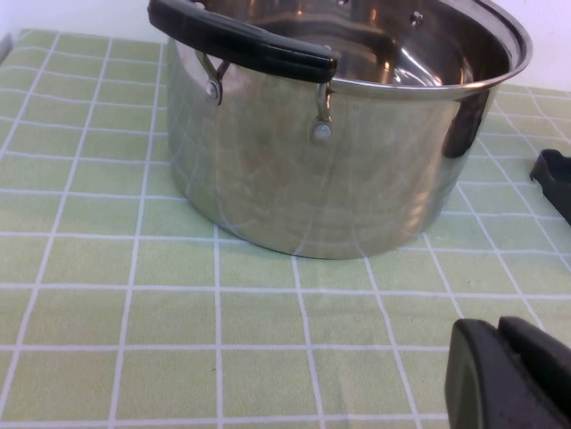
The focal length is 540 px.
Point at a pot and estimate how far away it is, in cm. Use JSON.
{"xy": [340, 134], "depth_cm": 27.2}
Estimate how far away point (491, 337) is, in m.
0.100
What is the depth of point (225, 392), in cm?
26.8
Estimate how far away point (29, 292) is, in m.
0.298
